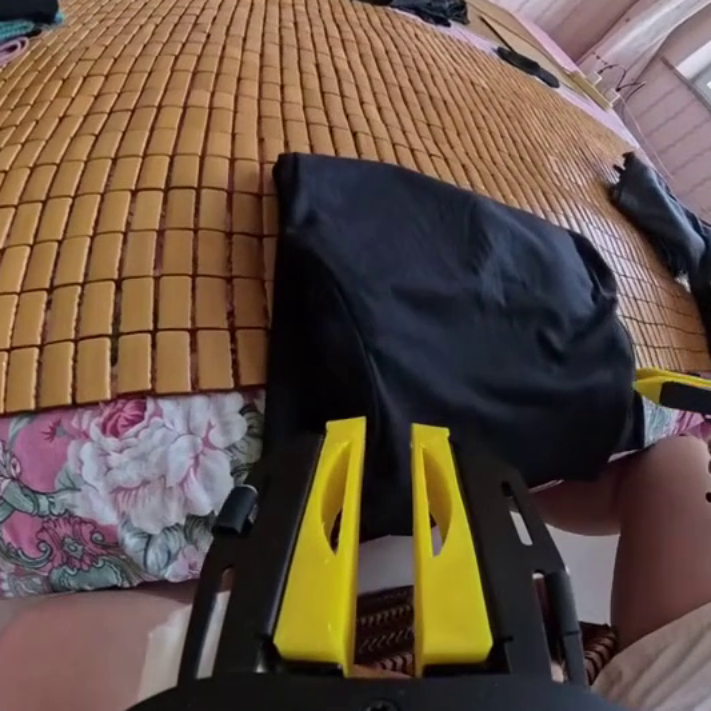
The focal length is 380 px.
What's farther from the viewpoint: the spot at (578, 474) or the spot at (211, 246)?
The spot at (578, 474).
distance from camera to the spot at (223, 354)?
23.2 cm.
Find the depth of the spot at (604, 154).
77.8 cm.
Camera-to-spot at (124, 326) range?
21.6 cm.
